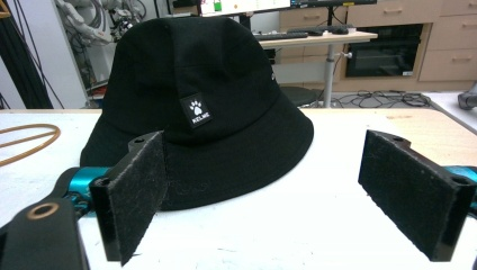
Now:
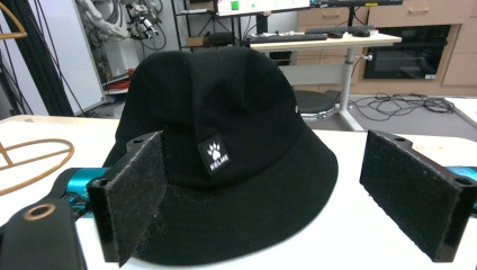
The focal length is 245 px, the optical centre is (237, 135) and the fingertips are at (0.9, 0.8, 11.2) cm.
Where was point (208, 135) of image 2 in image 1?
[190, 92]
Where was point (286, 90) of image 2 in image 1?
[262, 58]
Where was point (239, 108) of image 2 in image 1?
[218, 71]
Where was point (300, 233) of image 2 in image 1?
[280, 181]
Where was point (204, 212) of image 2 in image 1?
[187, 165]
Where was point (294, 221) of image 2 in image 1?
[273, 170]
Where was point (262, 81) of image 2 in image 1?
[239, 48]
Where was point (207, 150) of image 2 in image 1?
[189, 105]
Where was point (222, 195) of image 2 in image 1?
[204, 149]
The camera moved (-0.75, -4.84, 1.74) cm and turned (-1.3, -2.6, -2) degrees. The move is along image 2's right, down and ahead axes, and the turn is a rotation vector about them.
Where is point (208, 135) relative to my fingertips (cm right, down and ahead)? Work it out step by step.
Match in image 1: (190, 92)
Lens distortion: small
Without the rotation = (190, 92) rotated by (1.3, 2.6, 2) degrees = (203, 85)
Disparity in y = 85 - 135 = -50 px
Pixels from centre = 85 - 135 = -50 px
Depth = (focal length × move down - pixels from centre × move ahead) / disparity = (245 × (-4.84) - (-50) × 1.74) / (-50) = (-1185.8 - (-87)) / (-50) = -1098.8 / (-50) = 22.0 cm
Right of the camera = (x - centre x) × depth / focal length = (208 - 237) × 22.0 / 245 = -2.6 cm
Down from the camera = (y - centre y) × depth / focal length = (135 - 135) × 22.0 / 245 = 0.0 cm
From the fingertips = (right, down, depth) - fingertips = (-2.6, 0.0, 22.0) - (0.9, 0.8, 11.2) = (-3.5, -0.8, 10.8) cm
Between the fingers? no
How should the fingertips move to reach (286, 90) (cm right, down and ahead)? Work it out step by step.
Match in image 1: (262, 58)
Lens distortion: small
Without the rotation = (262, 58) rotated by (1.3, 2.6, 2) degrees = (276, 52)
Disparity in y = 52 - 90 = -38 px
Pixels from centre = 52 - 135 = -83 px
Depth = (focal length × move down - pixels from centre × move ahead) / disparity = (245 × (-4.84) - (-83) × 1.74) / (-38) = (-1185.8 - (-144.42)) / (-38) = -1041.38 / (-38) = 27.4 cm
Right of the camera = (x - centre x) × depth / focal length = (286 - 237) × 27.4 / 245 = 5.5 cm
Down from the camera = (y - centre y) × depth / focal length = (90 - 135) × 27.4 / 245 = -5.0 cm
From the fingertips = (right, down, depth) - fingertips = (5.5, -5.0, 27.4) - (0.9, 0.8, 11.2) = (4.6, -5.8, 16.2) cm
Between the fingers? no
